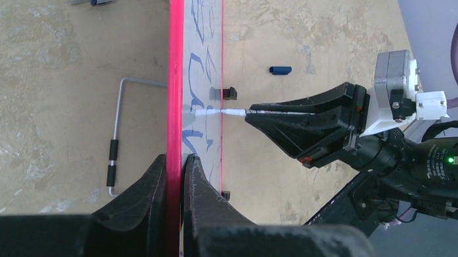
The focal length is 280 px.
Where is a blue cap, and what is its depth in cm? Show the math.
Position in the image: (281, 70)
Edge pixels: (268, 70), (291, 70)
Apparent size = 291 - 268 = 23 px
Real size: about 4.0 cm
Depth = focal length * real size / apparent size = 280 * 4.0 / 23 = 48.7 cm
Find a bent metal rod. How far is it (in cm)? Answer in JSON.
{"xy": [115, 133], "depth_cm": 36.1}
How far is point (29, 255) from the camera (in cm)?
3.0
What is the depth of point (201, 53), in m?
0.177
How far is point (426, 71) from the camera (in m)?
0.693
